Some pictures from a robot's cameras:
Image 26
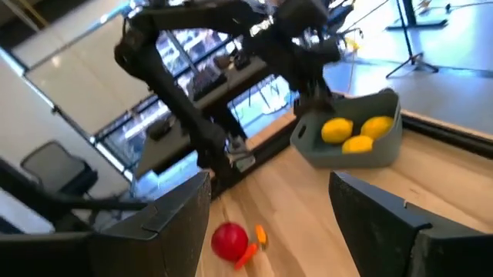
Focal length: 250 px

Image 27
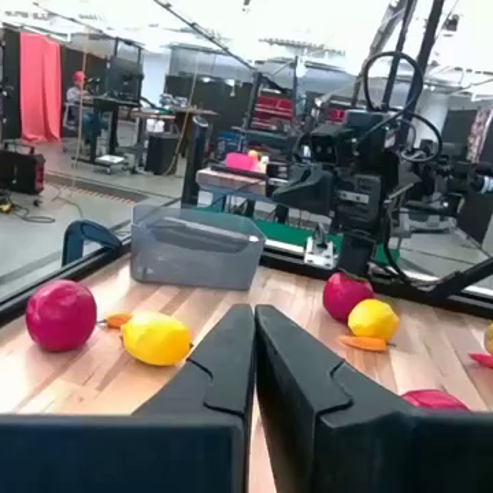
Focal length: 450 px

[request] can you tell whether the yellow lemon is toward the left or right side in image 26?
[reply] Right.
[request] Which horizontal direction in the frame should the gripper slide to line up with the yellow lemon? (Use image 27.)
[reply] Left.
